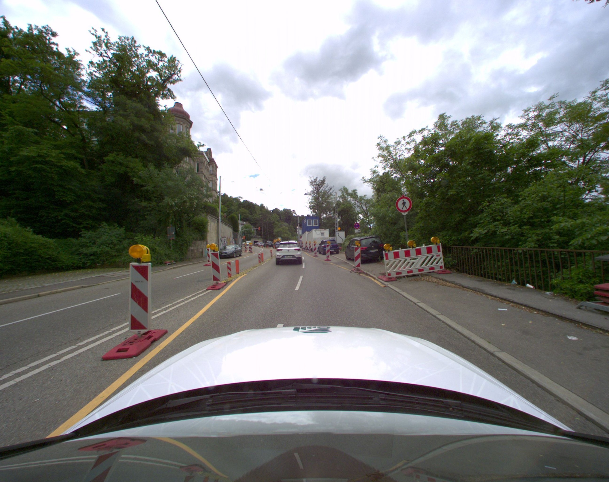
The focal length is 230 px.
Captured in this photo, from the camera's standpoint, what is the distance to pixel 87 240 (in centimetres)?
1594

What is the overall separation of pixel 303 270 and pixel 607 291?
9.92 meters

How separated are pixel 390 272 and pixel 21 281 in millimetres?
17271

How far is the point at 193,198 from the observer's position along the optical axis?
1978cm

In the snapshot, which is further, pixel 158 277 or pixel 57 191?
pixel 57 191

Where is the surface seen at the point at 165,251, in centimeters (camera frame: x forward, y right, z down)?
(1789, -1123, 90)

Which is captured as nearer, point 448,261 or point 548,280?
point 548,280

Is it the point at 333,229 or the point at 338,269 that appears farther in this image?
the point at 333,229

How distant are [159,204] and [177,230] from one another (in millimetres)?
2698

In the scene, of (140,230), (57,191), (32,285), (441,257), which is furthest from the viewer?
(140,230)

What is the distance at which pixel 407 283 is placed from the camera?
296 inches

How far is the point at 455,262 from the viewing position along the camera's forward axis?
846 cm

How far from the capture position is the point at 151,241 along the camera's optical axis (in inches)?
659

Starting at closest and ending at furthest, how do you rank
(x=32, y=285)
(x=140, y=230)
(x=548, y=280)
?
(x=548, y=280)
(x=32, y=285)
(x=140, y=230)

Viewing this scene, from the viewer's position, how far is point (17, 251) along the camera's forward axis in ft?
40.3

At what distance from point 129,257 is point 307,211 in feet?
133

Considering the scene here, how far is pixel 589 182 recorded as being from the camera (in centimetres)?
580

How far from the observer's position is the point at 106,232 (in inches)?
638

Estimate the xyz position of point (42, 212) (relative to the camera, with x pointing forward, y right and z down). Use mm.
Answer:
(16681, -19524, -1964)

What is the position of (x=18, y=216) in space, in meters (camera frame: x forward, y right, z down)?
(16.40, -20.91, -1.61)

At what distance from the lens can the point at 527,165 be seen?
8.30 m

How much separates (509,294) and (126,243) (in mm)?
21967

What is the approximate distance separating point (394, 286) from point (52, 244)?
19.8 m
